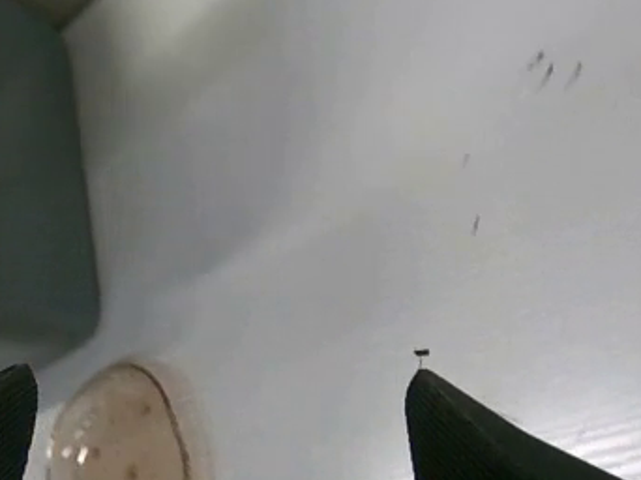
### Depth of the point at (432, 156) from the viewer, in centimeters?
41.2 centimeters

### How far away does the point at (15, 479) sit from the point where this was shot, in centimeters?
13.1 centimeters

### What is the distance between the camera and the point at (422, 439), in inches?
5.4 inches

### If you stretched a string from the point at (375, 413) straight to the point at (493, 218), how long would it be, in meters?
0.119 meters

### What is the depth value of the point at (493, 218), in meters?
0.382 meters

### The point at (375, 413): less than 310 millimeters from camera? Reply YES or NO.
NO

